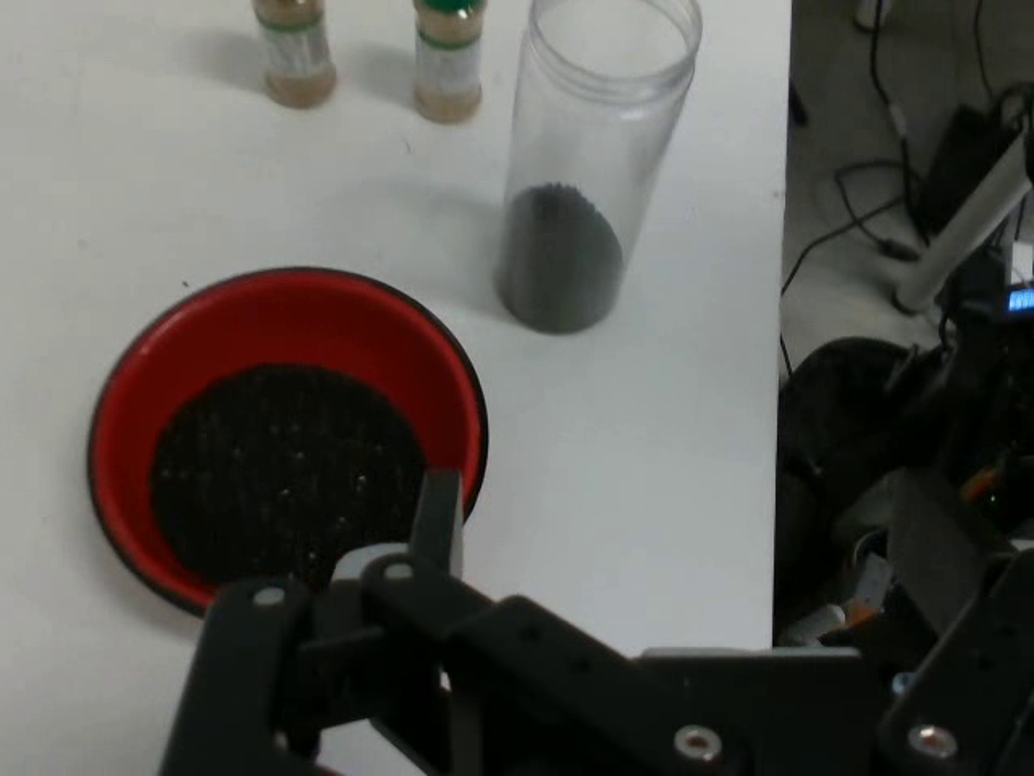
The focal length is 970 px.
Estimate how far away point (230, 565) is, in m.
0.393
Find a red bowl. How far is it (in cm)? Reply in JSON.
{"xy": [343, 322], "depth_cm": 43.4}
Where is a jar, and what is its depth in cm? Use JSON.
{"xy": [299, 65], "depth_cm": 50.9}
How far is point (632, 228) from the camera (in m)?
0.425
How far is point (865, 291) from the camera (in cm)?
115.6
